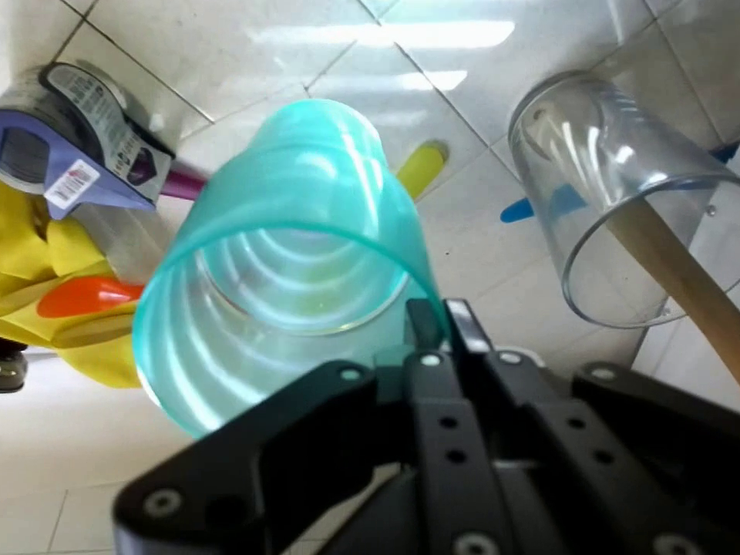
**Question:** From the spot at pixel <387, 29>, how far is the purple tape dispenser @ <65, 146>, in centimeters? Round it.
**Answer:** 18 cm

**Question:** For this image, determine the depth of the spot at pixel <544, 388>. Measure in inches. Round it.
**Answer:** 5 in

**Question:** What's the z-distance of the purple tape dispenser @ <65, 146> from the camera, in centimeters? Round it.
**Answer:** 27 cm

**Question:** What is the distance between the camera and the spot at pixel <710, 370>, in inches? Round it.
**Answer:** 18 in

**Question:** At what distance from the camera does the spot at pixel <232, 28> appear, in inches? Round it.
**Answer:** 12 in

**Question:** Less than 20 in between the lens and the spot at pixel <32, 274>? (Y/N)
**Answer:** Y

